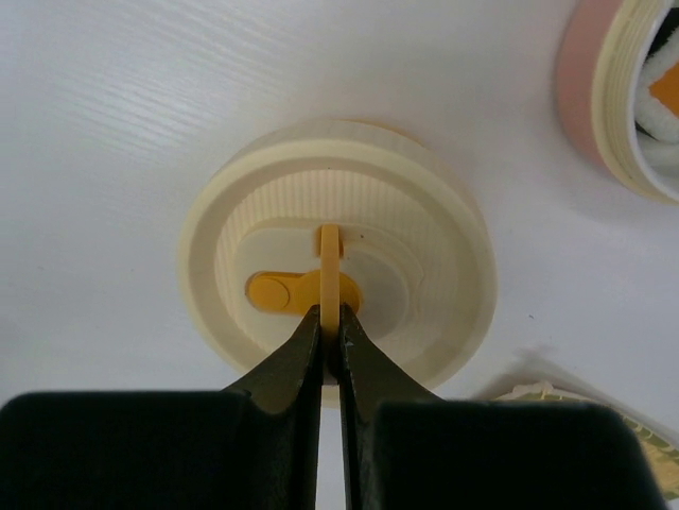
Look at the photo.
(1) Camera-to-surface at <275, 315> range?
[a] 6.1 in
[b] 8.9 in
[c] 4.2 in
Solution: a
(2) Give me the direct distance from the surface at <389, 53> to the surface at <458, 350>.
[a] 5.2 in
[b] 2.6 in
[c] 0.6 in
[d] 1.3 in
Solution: a
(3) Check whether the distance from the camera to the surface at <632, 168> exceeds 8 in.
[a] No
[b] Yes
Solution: a
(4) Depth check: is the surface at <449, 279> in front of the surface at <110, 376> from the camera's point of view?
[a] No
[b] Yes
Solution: b
